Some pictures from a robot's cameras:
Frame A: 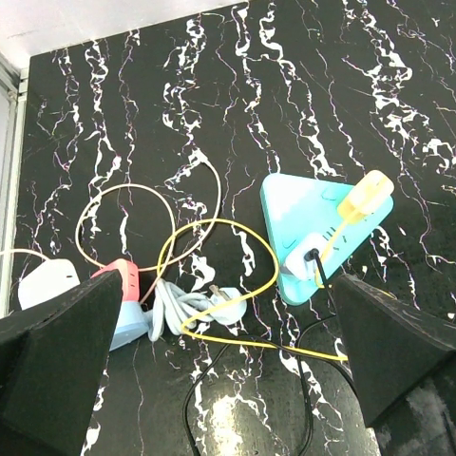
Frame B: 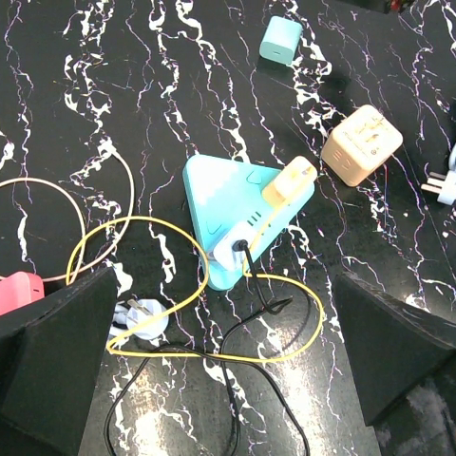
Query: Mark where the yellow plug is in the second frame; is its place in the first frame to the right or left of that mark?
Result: Right
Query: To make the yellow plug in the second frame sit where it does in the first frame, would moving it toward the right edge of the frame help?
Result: Yes
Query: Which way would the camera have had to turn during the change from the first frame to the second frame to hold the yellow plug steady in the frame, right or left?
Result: Left
